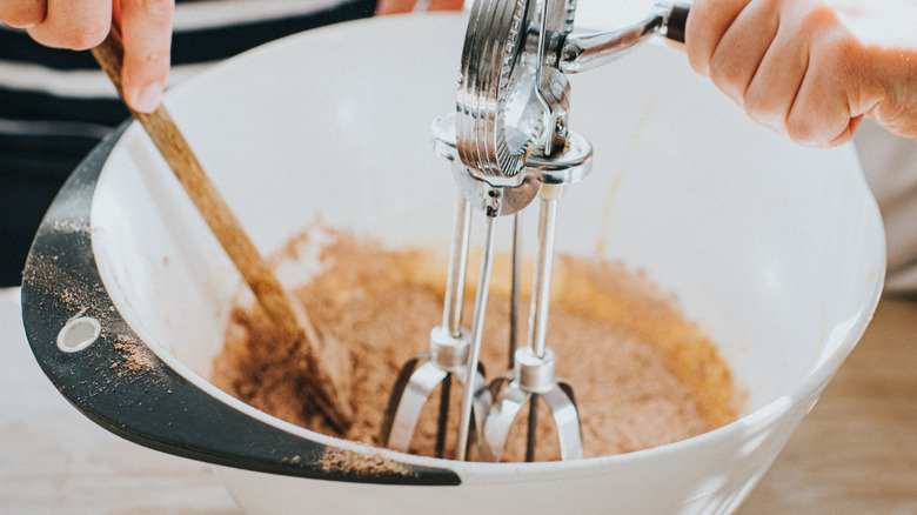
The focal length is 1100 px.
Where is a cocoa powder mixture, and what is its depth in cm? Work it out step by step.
Position in the image: (403, 305)
Edge pixels: (231, 322), (731, 379)
Size in the image = √((731 − 231)² + (379 − 322)²) = 503 px
Real size ≈ 25.4 cm
Depth = focal length × real size / size in the image = 1100 × 25.4 / 503 = 55.5 cm
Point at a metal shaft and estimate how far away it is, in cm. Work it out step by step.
Position in the image: (476, 339)
Edge pixels: (460, 459), (493, 216)
Size in the image = √((493 − 460)² + (459 − 216)²) = 245 px
Real size ≈ 9.4 cm
Depth = focal length × real size / size in the image = 1100 × 9.4 / 245 = 42.2 cm
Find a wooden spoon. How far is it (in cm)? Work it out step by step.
Position in the image: (243, 252)
Edge pixels: (102, 44), (349, 421)
Size in the image = √((349 − 102)² + (421 − 44)²) = 451 px
Real size ≈ 20.2 cm
Depth = focal length × real size / size in the image = 1100 × 20.2 / 451 = 49.3 cm
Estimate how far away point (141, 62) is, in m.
0.438
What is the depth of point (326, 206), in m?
0.579
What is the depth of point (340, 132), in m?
0.579
